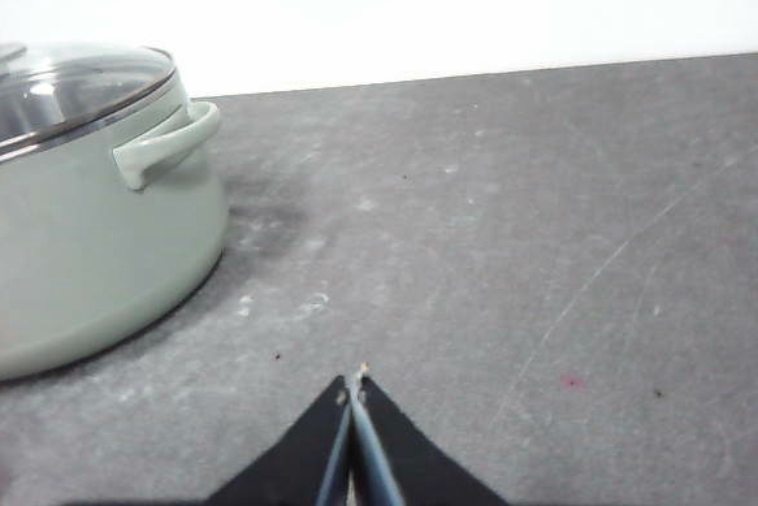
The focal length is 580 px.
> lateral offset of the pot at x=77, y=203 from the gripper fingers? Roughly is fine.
14 centimeters to the left, roughly.
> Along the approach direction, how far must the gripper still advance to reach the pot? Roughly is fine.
Roughly 18 centimeters.
